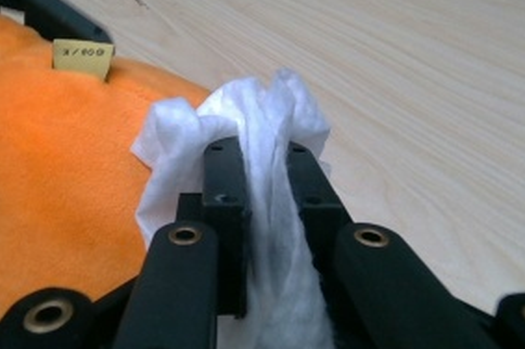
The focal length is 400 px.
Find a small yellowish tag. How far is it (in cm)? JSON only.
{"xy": [80, 60], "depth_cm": 11.9}
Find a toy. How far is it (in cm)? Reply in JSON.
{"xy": [49, 188], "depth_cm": 9.3}
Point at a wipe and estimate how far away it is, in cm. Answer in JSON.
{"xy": [256, 142], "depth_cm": 9.7}
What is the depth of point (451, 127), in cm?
25.1
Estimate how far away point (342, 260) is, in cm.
6.5
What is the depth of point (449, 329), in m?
0.049
